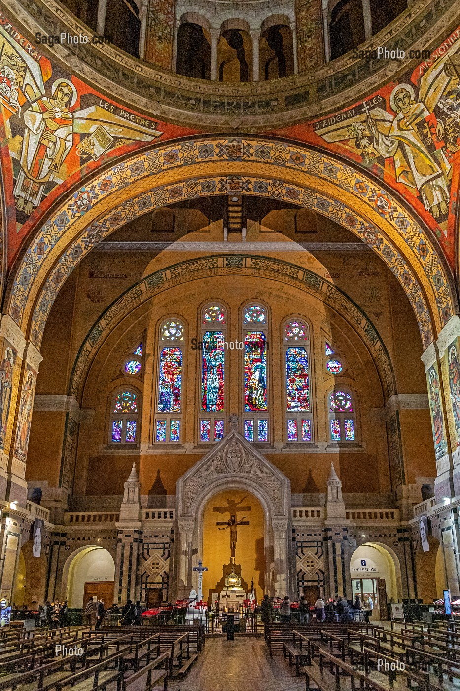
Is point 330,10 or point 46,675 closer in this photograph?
point 46,675

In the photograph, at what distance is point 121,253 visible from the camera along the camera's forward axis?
85.5 ft

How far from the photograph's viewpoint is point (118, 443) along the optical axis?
25.1 m

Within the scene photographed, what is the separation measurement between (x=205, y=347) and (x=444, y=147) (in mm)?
13114

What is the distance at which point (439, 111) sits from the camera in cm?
1648

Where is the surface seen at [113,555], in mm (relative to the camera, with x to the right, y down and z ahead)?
(-4218, 7586, 22438)

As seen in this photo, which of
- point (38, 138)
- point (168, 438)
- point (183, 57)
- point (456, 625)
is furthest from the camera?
point (168, 438)

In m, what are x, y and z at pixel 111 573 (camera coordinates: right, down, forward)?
(-4.54, 8.74, 23.77)

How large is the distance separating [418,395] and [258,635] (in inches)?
437

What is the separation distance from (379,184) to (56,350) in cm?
1362

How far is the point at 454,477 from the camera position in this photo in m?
17.2

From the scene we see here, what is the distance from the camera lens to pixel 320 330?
87.4 ft

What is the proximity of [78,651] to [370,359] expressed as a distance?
18.6 m

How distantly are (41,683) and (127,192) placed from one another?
16.1m

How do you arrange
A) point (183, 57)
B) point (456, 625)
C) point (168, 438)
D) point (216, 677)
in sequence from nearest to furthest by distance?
point (216, 677) < point (456, 625) < point (183, 57) < point (168, 438)

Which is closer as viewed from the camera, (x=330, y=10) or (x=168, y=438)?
(x=330, y=10)

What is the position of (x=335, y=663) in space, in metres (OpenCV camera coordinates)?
(1.28, 3.84, 7.48)

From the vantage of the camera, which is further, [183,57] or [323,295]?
[323,295]

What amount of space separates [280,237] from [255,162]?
19.6 ft

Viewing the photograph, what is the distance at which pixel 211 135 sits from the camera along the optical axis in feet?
63.4

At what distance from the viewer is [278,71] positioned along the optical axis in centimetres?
2114

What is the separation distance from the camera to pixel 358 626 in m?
13.5

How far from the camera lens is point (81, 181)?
18.6 metres
